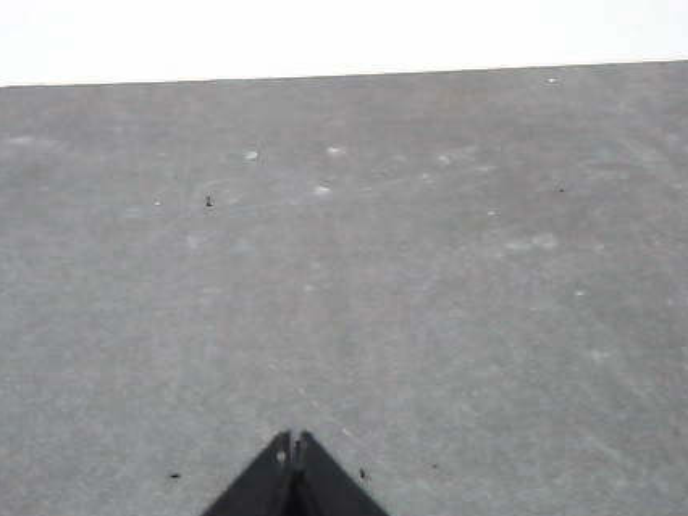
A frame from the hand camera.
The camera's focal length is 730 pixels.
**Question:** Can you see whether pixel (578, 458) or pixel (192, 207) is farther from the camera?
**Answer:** Pixel (192, 207).

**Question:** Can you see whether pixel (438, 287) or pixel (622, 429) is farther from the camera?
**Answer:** Pixel (438, 287).

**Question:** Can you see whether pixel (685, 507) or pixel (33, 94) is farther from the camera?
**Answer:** Pixel (33, 94).

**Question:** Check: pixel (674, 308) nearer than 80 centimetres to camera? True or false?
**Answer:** True.

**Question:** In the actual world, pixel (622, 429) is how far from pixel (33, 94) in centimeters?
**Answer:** 60.2 centimetres.

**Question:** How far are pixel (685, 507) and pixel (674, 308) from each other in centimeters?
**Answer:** 13.5 centimetres.

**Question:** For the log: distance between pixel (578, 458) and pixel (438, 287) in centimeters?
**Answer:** 13.0 centimetres.

